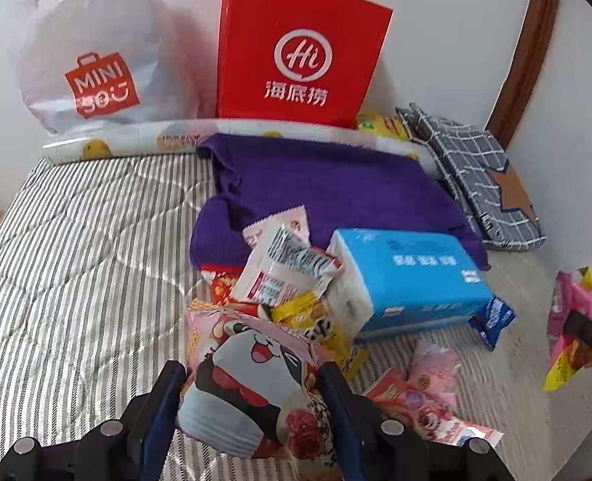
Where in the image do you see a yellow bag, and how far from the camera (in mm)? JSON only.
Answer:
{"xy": [307, 313], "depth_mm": 198}

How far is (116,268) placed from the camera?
0.250 m

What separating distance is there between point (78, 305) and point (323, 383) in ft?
0.752

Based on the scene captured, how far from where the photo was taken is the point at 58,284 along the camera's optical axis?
221 millimetres

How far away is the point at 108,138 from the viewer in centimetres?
34.8

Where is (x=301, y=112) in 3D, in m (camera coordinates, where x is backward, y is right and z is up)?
(-0.468, 0.013, 0.206)

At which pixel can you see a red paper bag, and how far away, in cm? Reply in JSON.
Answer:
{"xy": [296, 50], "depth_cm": 39.3}

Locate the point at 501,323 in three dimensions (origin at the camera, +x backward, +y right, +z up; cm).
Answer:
(-26.2, 21.8, -7.5)

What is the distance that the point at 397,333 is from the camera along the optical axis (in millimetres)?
262

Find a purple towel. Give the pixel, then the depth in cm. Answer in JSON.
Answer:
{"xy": [332, 181], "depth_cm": 42.7}

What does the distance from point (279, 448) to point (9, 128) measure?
0.700 meters

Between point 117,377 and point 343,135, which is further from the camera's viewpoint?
point 343,135

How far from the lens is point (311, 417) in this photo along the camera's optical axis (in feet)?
0.262

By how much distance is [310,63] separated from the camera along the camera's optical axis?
0.412m

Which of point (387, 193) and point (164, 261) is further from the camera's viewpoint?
point (387, 193)

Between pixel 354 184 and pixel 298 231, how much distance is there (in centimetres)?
21.0

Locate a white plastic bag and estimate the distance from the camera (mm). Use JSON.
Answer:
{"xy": [90, 50], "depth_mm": 272}

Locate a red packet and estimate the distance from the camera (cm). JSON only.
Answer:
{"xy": [223, 284], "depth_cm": 24.0}

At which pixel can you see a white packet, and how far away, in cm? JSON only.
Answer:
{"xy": [280, 273], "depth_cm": 22.6}

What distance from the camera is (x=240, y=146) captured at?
40.7cm

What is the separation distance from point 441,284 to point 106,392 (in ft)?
0.928

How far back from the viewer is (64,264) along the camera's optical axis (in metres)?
0.238

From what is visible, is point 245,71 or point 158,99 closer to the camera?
point 158,99
